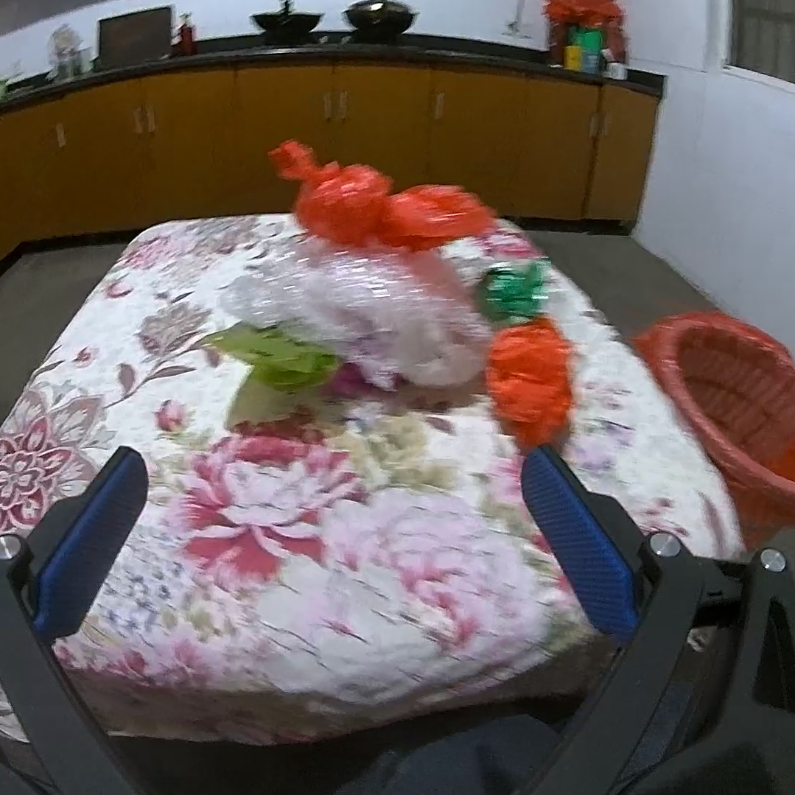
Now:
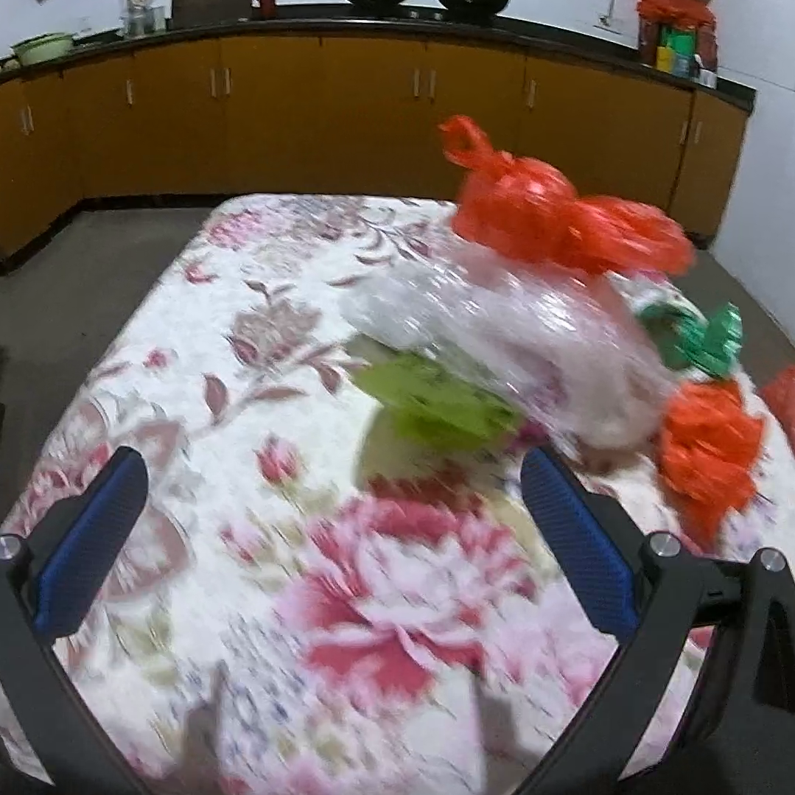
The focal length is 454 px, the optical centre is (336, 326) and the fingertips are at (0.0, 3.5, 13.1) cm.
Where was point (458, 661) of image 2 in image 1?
[301, 551]
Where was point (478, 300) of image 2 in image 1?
[308, 278]
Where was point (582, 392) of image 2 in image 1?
[399, 340]
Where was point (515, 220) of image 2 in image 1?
[334, 214]
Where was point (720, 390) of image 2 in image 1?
[534, 328]
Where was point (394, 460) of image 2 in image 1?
[258, 408]
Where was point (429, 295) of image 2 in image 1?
[270, 280]
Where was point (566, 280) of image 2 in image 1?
[386, 256]
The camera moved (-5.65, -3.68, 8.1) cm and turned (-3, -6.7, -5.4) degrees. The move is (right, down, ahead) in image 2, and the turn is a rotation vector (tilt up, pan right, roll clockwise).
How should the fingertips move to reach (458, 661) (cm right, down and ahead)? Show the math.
Same point in image 1: (301, 551)
Lens distortion: too large to triangulate
Depth ≈ 15.3 cm
Right of the camera ≈ 5.4 cm
Down from the camera ≈ 14.7 cm
Offset = (right, down, depth) − fingertips = (5.4, 14.7, 15.3) − (0.0, 3.5, 13.1) = (5.4, 11.2, 2.2) cm
Between the fingers? no
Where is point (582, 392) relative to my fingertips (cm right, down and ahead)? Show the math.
Same point in image 1: (399, 340)
Lens distortion: too large to triangulate
Depth ≈ 22.0 cm
Right of the camera ≈ 13.5 cm
Down from the camera ≈ 3.6 cm
Offset = (right, down, depth) − fingertips = (13.5, 3.6, 22.0) − (0.0, 3.5, 13.1) = (13.5, 0.1, 8.9) cm
Between the fingers? no
